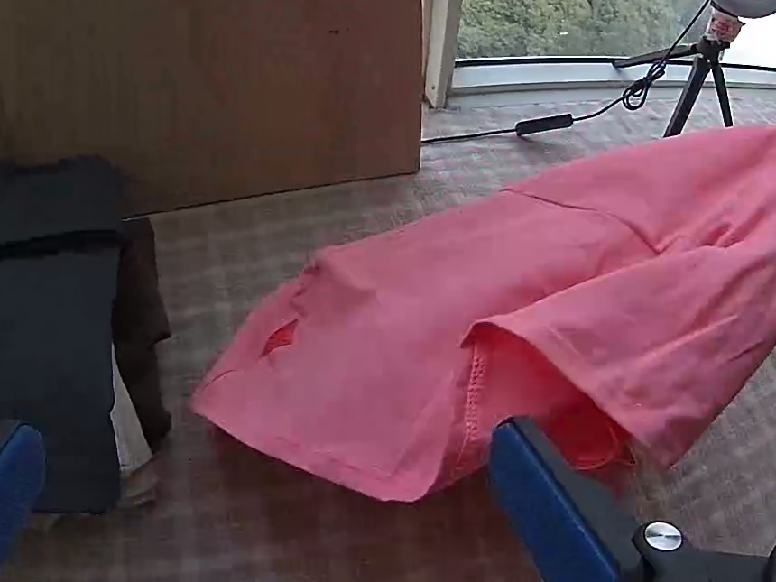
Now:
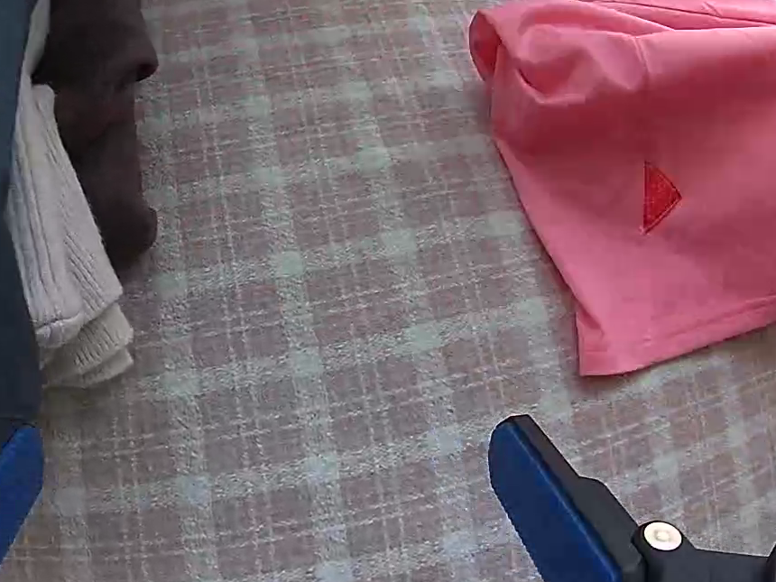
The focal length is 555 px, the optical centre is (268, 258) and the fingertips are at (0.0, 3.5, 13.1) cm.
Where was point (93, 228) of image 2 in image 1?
[137, 421]
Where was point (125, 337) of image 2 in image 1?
[153, 481]
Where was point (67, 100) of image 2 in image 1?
[120, 349]
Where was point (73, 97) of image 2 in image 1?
[123, 346]
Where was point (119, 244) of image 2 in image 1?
[150, 431]
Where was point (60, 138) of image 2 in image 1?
[118, 372]
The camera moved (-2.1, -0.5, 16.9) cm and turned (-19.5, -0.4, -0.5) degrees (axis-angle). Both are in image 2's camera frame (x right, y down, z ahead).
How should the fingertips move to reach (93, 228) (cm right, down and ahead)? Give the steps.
Match in image 1: (137, 421)
Lens distortion: too large to triangulate
Depth ≈ 17.6 cm
Right of the camera ≈ -5.7 cm
Down from the camera ≈ -1.0 cm
From the fingertips = (right, down, depth) - fingertips = (-5.7, -1.0, 17.6) - (0.0, 3.5, 13.1) = (-5.7, -4.5, 4.5) cm
Between the fingers? no
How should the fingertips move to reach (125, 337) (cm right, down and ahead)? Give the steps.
Match in image 1: (153, 481)
Lens distortion: too large to triangulate
Depth ≈ 18.8 cm
Right of the camera ≈ -5.0 cm
Down from the camera ≈ 2.7 cm
From the fingertips = (right, down, depth) - fingertips = (-5.0, 2.7, 18.8) - (0.0, 3.5, 13.1) = (-5.0, -0.8, 5.7) cm
Between the fingers? no
